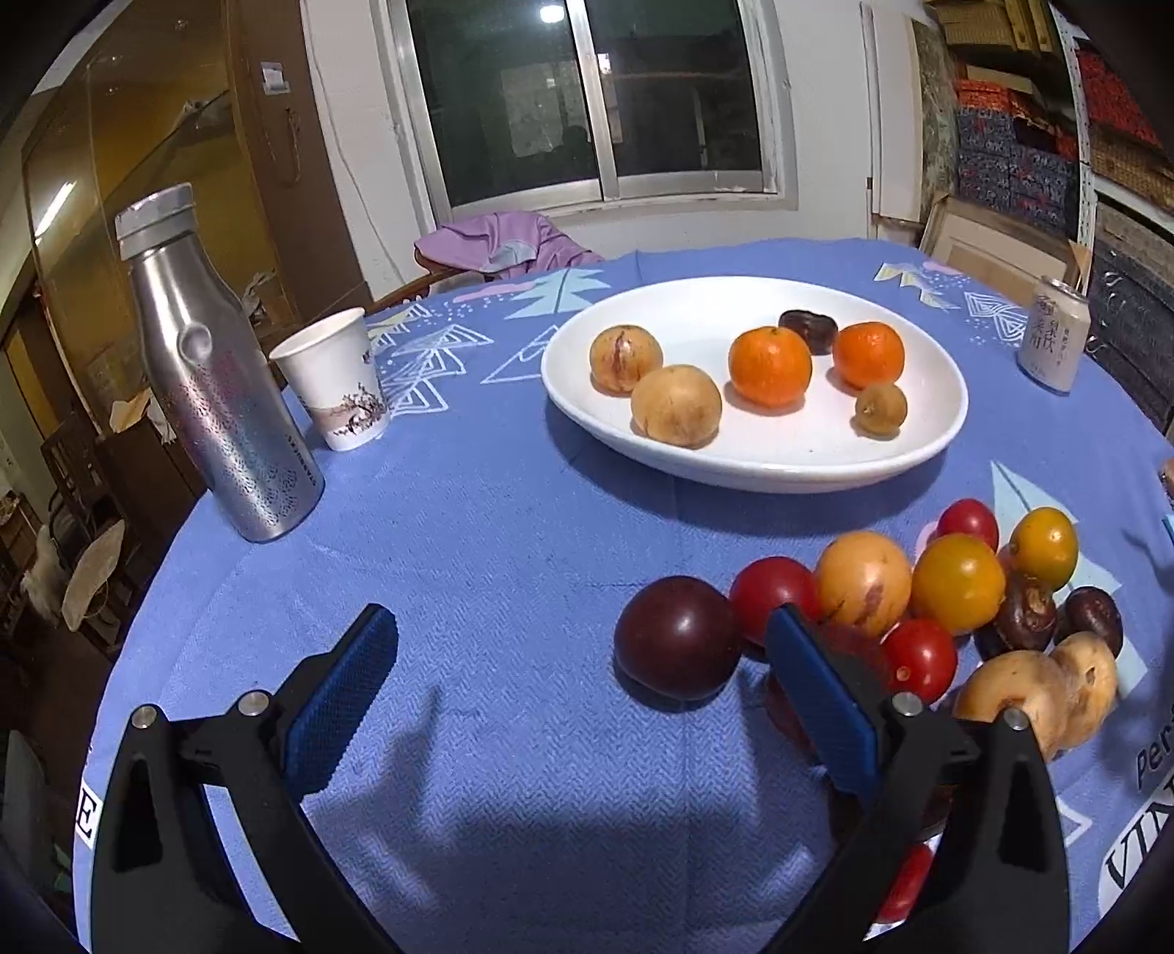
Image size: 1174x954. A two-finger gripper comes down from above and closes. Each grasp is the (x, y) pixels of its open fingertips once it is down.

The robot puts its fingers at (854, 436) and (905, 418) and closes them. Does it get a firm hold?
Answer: Yes

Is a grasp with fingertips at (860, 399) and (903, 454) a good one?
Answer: Yes

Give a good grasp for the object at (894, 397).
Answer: [[842, 412], [911, 443]]

